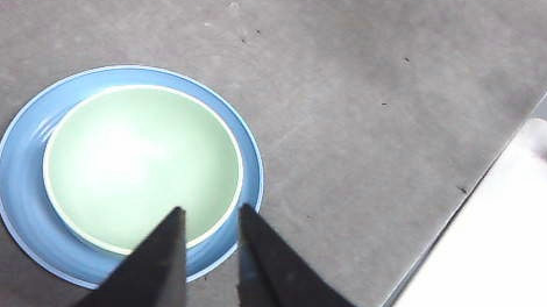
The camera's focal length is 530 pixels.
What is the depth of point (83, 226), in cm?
36.9
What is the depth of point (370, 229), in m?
0.430
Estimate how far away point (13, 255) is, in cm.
36.9
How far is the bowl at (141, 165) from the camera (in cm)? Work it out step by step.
True span ≈ 14.5 cm
Edge pixels: (43, 178), (241, 157)
Span in the image = sqrt((241 - 43)^2 + (178 - 157)^2) = 199 px
Distance from the camera = focal length * true span / span in the image = 530 * 14.5 / 199 = 38.6 cm
